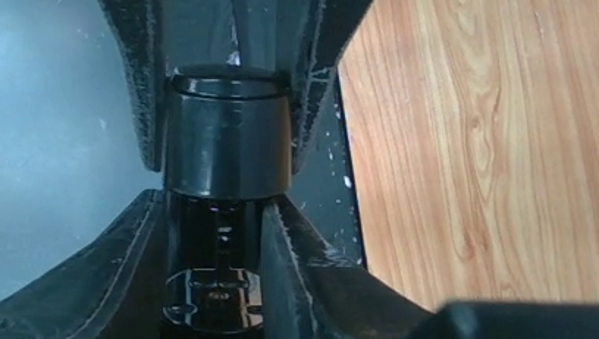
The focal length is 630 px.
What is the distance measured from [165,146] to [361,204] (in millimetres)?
270

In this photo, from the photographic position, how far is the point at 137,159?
44.4 cm

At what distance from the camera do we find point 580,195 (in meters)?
0.361

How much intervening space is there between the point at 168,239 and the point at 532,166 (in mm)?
284

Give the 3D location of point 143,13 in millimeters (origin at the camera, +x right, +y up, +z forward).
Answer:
(-29, 29, 112)

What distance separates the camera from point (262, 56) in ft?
1.369

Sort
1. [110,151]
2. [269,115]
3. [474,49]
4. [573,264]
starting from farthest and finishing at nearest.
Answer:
[110,151] > [474,49] > [573,264] > [269,115]

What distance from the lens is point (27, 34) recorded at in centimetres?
48.7

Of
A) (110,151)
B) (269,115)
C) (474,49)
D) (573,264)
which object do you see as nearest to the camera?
(269,115)

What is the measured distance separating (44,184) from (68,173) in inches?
0.95

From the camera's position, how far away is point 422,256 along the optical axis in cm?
38.3

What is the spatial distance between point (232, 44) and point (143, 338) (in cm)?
34.5

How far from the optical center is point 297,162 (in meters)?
0.148

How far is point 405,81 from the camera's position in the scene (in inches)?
15.49

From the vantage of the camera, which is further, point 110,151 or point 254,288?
point 110,151

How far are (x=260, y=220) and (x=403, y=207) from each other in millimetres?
267

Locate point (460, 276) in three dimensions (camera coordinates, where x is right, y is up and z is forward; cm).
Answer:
(8.9, -6.0, 37.6)

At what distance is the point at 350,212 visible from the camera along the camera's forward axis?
0.396 m

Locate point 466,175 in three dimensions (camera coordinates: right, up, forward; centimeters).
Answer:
(9.4, -0.3, 37.9)

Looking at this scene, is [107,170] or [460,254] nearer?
[460,254]

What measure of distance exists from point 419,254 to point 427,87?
0.099 metres

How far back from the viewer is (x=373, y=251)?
391 millimetres

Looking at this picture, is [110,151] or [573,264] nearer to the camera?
[573,264]
